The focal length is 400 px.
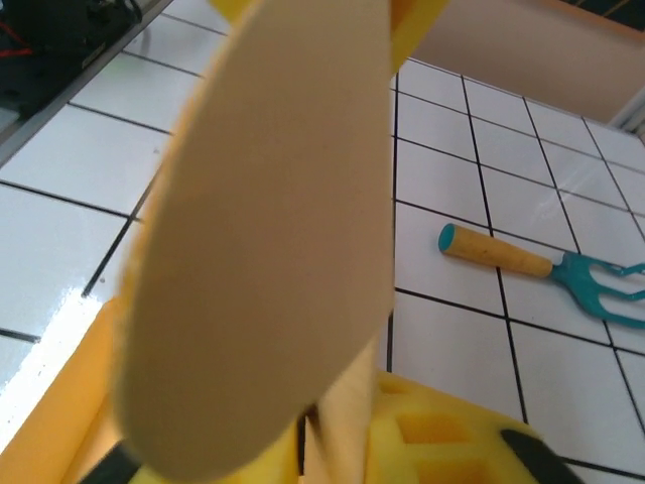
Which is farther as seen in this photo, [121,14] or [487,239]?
[121,14]

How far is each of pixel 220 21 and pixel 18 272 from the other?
1.274ft

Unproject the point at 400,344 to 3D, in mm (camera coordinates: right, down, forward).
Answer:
(55, 69, 281)

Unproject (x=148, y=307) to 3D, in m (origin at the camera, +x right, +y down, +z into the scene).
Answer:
(-0.016, 0.006, 0.037)

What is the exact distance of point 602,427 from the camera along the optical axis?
0.28m

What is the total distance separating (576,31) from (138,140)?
62.1cm

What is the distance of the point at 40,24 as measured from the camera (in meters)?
0.34

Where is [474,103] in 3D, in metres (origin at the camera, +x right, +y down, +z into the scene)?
(0.205, -0.193, 0.535)

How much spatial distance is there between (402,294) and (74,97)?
327 mm

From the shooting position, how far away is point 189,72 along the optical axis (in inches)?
16.10

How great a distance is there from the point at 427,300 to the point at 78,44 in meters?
0.38

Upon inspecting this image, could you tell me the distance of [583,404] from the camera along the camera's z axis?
29.0 cm

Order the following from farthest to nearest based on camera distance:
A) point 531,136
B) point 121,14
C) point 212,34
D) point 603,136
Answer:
1. point 603,136
2. point 531,136
3. point 212,34
4. point 121,14

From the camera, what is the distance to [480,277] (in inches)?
13.41

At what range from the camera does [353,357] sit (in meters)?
0.06

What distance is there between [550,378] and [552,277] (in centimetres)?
10.1

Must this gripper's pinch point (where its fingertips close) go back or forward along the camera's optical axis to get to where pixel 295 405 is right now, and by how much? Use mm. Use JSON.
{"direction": "back", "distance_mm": 40}

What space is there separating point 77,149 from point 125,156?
0.116ft

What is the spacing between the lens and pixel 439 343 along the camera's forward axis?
29.0 centimetres

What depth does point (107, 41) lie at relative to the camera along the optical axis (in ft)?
1.29

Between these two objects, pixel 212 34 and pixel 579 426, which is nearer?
pixel 579 426

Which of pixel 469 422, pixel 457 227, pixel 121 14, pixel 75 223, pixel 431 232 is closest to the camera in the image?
pixel 469 422

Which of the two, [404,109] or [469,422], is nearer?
[469,422]

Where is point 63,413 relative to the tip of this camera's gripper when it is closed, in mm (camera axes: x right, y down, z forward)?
(-116, 39, 80)

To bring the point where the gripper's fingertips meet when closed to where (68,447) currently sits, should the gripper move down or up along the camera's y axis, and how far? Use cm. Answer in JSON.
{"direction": "down", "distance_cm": 5.8}

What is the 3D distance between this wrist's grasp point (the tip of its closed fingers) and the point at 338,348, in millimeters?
40

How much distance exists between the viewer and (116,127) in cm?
33.4
